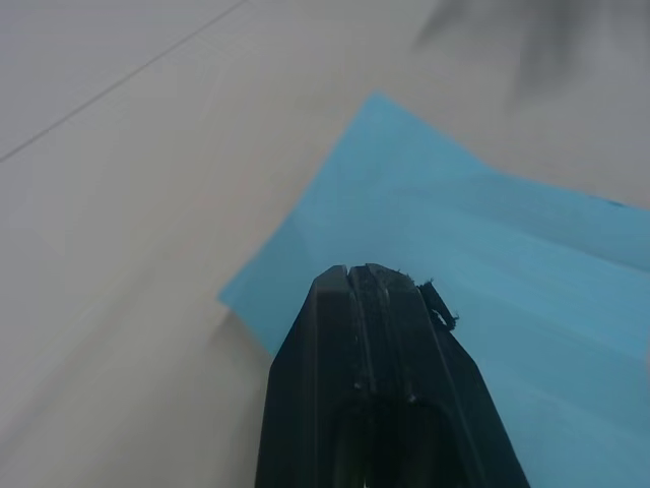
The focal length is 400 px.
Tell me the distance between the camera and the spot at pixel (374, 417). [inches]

2.2 in

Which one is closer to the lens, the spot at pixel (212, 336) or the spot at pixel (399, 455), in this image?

the spot at pixel (399, 455)

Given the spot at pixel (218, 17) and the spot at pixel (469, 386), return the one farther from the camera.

the spot at pixel (218, 17)

